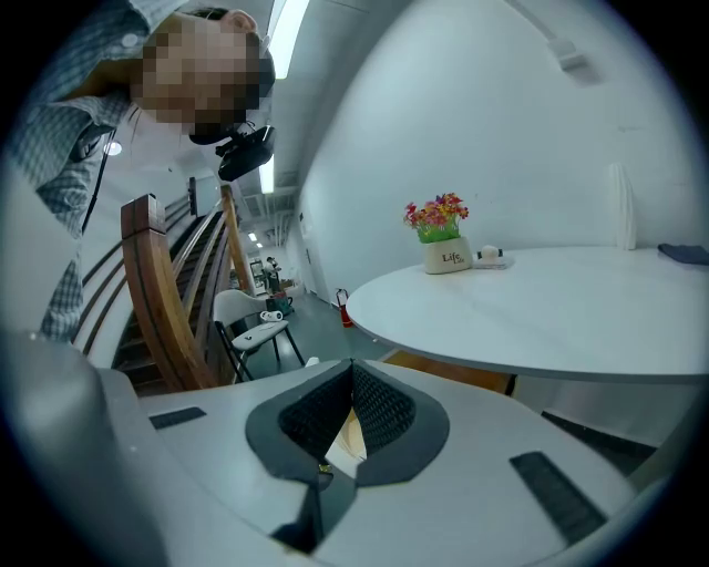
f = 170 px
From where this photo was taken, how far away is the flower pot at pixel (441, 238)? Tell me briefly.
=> In this image, the depth of the flower pot at pixel (441, 238) is roughly 14.5 in.
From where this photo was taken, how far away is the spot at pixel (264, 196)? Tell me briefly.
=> In this image, the depth of the spot at pixel (264, 196) is roughly 124.0 in.
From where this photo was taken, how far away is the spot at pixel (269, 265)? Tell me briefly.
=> In this image, the depth of the spot at pixel (269, 265) is roughly 153.5 in.
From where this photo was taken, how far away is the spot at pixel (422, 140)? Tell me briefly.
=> In this image, the depth of the spot at pixel (422, 140) is roughly 24.6 in.
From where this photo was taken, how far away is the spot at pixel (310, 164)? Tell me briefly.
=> In this image, the depth of the spot at pixel (310, 164) is roughly 81.8 in.
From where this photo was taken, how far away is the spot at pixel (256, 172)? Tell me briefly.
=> In this image, the depth of the spot at pixel (256, 172) is roughly 92.2 in.
